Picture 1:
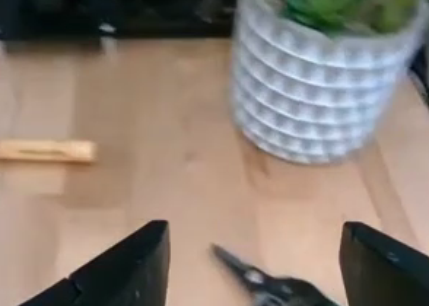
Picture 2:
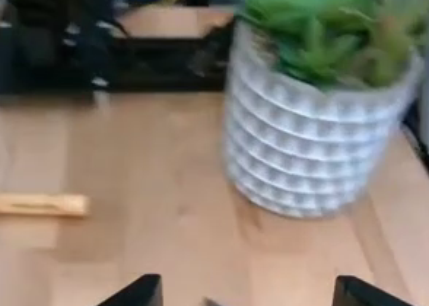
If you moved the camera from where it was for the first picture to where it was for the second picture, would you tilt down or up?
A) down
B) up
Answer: B)
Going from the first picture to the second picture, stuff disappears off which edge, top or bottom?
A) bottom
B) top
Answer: A)
